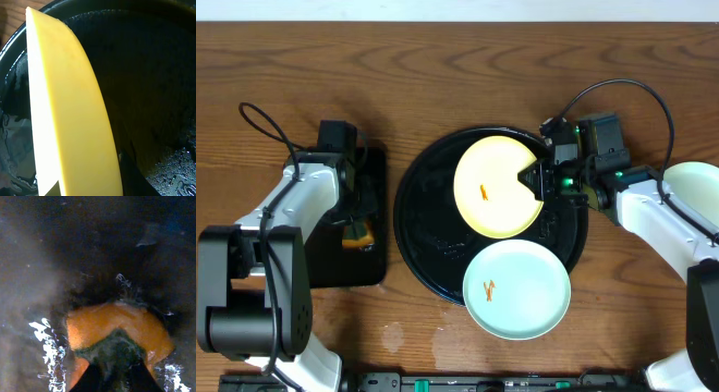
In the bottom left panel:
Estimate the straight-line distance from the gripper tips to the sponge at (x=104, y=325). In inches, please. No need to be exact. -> 1 inch
